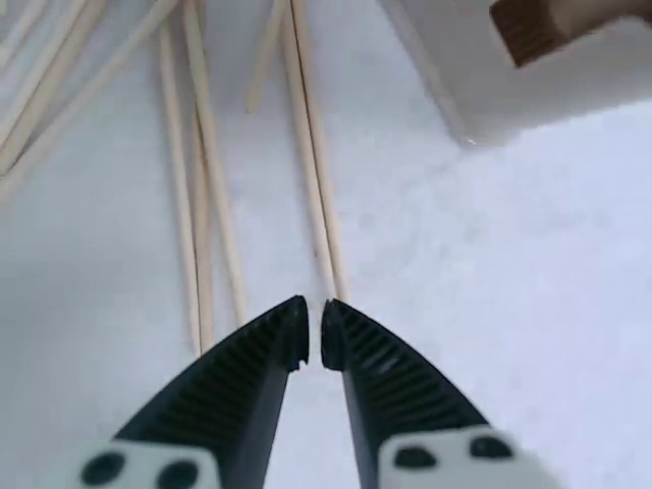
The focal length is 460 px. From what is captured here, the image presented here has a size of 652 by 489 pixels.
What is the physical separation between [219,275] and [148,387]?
58mm

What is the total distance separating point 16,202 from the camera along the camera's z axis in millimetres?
185

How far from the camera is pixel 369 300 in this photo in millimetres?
213

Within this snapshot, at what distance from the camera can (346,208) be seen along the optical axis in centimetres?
20.7

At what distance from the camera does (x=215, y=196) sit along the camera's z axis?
0.196 m

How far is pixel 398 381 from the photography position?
9.6cm

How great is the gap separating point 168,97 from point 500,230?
0.525 ft

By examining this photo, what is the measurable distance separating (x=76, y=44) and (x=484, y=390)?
236mm

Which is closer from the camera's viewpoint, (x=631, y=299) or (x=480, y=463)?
(x=480, y=463)

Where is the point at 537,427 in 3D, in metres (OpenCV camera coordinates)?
(0.101, 0.092, 0.234)

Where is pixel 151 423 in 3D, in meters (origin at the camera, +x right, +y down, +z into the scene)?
(-0.034, 0.033, 0.084)

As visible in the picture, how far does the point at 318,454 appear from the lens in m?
0.216

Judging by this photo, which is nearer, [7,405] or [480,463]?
[480,463]

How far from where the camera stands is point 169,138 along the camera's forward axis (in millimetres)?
192

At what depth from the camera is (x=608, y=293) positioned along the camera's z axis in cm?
23.3

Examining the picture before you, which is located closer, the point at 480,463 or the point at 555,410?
the point at 480,463

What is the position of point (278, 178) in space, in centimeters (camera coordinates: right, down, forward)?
(-2.6, -2.9, 20.1)

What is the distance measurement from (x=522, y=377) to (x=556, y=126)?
12.3 cm

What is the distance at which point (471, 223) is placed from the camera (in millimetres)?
218

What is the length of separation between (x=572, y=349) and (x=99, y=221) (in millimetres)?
230

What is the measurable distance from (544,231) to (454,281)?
0.168 feet
